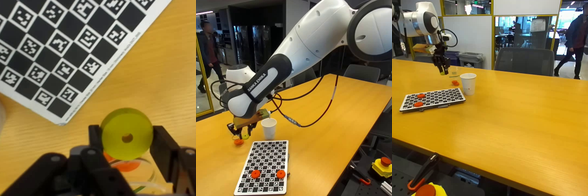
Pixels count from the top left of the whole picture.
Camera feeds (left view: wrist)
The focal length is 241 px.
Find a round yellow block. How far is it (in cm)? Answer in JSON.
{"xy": [126, 133], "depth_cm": 16.1}
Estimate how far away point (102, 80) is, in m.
0.255
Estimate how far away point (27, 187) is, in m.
0.098
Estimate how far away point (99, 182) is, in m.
0.094
